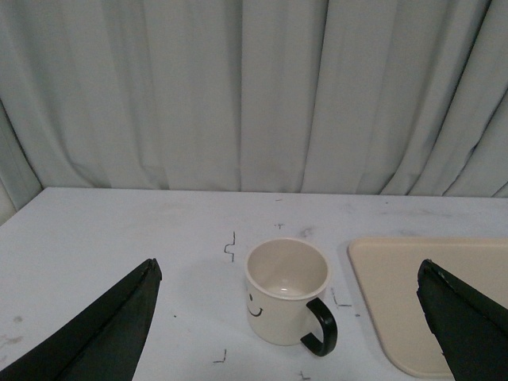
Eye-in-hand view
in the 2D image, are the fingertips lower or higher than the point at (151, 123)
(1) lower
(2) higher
1
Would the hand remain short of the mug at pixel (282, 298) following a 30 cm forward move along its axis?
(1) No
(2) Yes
1
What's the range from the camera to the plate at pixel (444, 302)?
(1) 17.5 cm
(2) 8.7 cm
2
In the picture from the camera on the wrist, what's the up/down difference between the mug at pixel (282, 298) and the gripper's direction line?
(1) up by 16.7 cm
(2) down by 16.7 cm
2
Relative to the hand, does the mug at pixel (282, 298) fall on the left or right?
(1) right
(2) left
1
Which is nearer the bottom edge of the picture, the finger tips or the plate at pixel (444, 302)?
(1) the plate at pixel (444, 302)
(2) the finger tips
1
